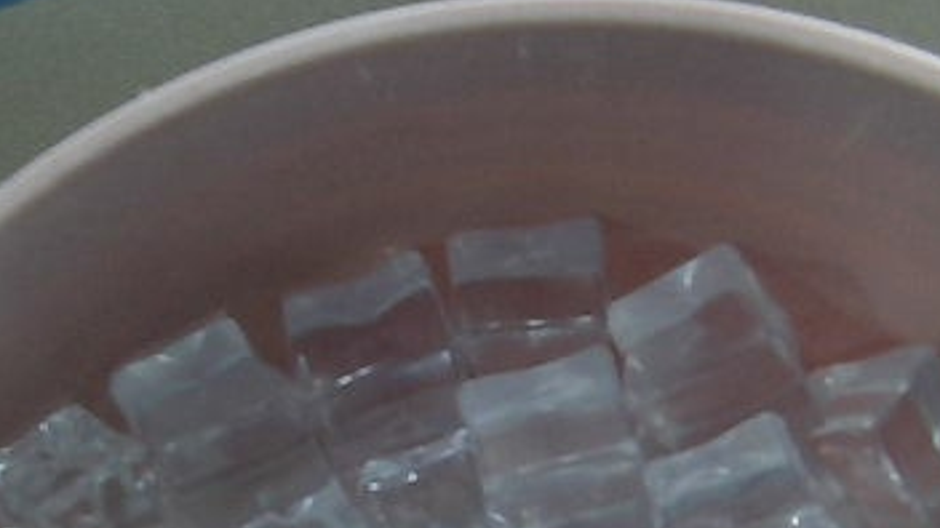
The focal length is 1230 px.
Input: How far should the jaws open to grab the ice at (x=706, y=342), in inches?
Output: 0.9 inches wide.
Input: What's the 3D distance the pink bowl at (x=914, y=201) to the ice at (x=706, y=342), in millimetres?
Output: About 37 millimetres.
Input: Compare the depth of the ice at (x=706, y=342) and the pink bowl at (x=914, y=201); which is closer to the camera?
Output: The nearer one is the pink bowl.
